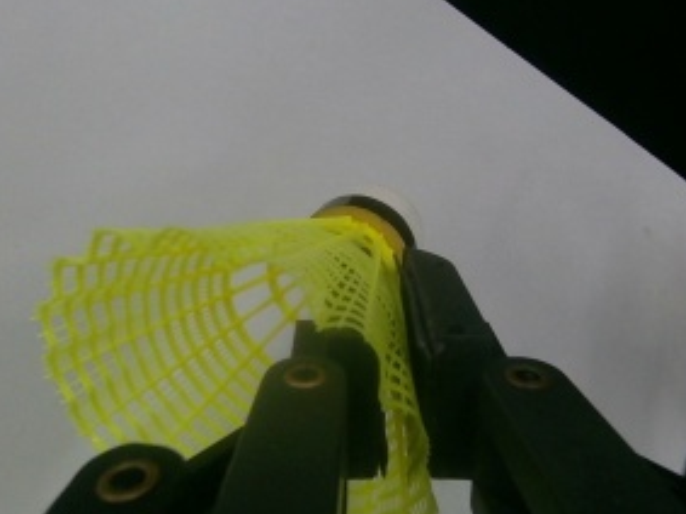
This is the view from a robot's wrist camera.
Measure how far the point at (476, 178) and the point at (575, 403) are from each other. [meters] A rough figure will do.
Close to 0.23 m.
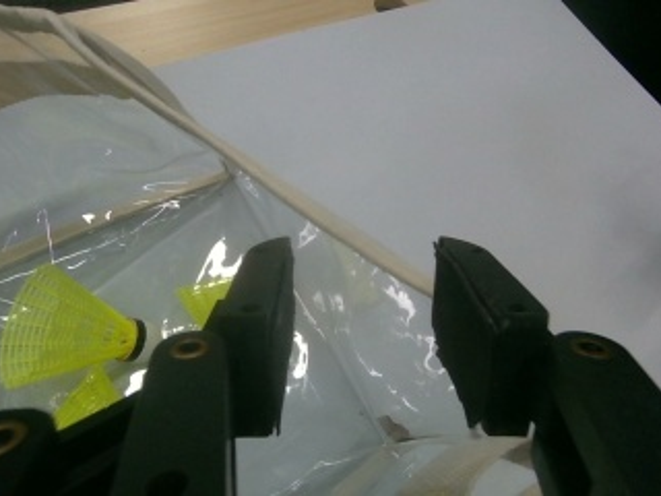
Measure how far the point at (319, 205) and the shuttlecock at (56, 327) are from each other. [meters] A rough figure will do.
Close to 0.21 m.
